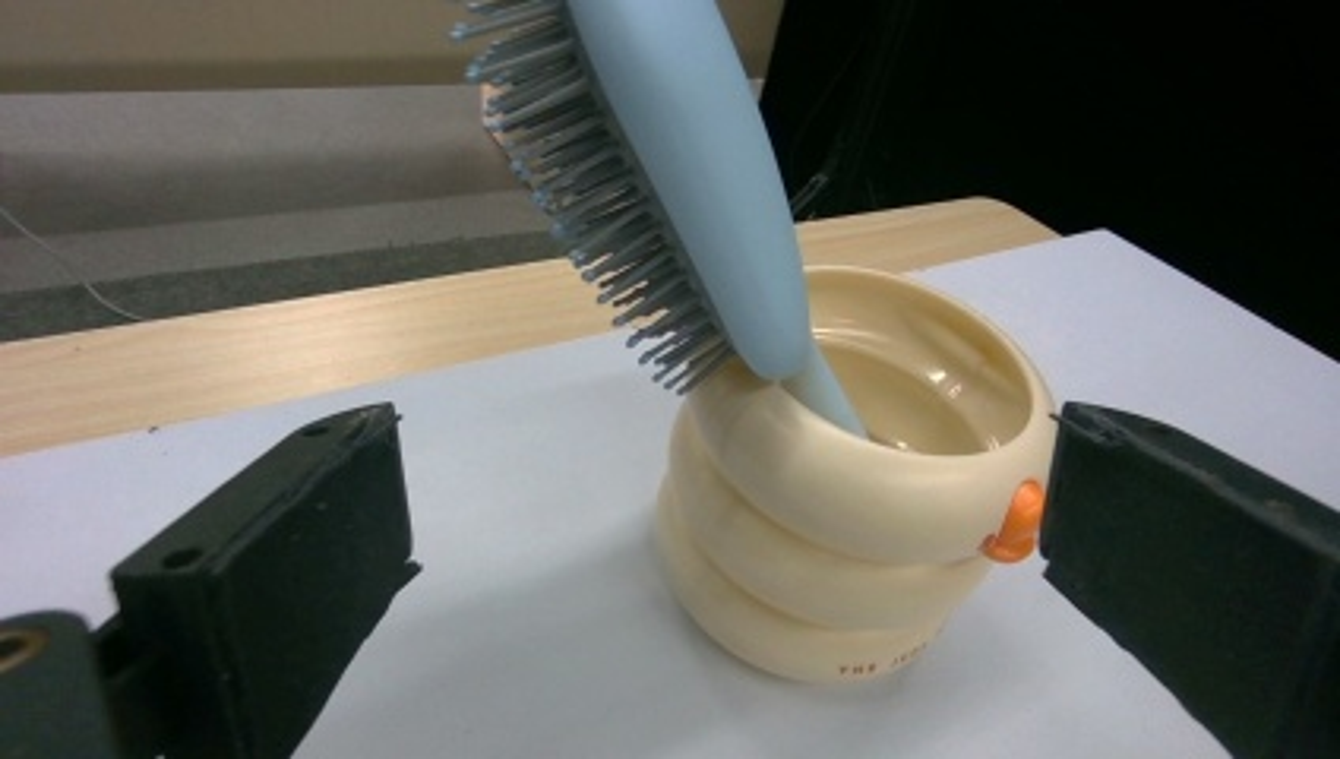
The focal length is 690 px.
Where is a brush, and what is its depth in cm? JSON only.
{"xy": [621, 105], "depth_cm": 11.3}
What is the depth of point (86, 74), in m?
1.166
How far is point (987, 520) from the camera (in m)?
0.161
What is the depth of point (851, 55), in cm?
126.8
